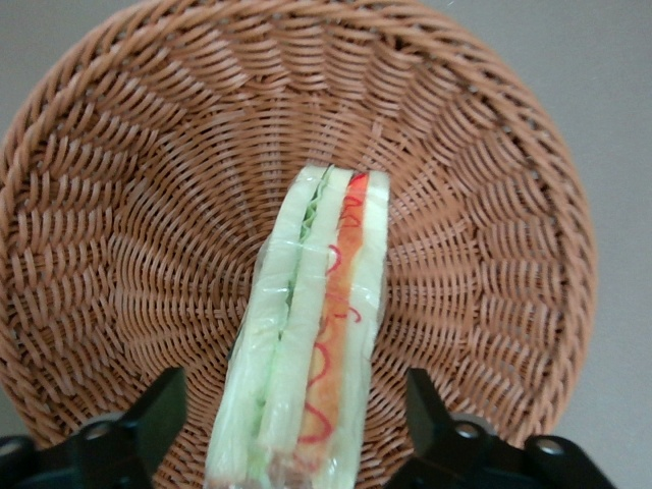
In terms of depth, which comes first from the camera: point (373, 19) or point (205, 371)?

point (373, 19)

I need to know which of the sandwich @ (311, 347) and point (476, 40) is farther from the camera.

point (476, 40)

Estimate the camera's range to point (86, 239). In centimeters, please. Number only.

22.0

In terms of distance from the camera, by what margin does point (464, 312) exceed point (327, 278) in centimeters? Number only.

6.9

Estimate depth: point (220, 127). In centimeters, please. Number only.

21.6

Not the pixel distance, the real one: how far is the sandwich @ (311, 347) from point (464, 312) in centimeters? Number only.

12.3

